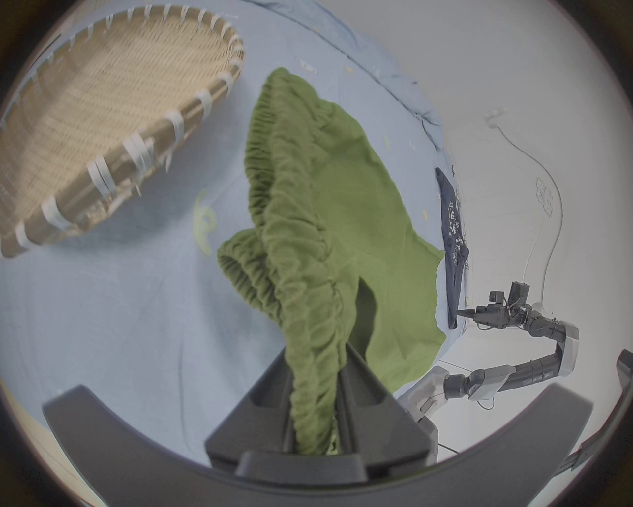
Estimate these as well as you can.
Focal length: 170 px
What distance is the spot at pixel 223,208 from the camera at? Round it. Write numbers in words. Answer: fourteen centimetres
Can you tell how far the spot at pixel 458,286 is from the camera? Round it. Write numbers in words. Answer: fifty-nine centimetres
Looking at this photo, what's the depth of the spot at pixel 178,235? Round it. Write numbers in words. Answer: twelve centimetres
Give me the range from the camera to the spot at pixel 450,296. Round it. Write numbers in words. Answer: fifty centimetres
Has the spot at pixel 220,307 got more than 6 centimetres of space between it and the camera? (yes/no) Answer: yes
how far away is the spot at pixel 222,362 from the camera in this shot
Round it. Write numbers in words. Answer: thirteen centimetres
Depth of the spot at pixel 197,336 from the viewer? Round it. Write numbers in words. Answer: twelve centimetres
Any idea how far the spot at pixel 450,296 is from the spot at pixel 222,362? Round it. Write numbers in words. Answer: sixty-eight centimetres
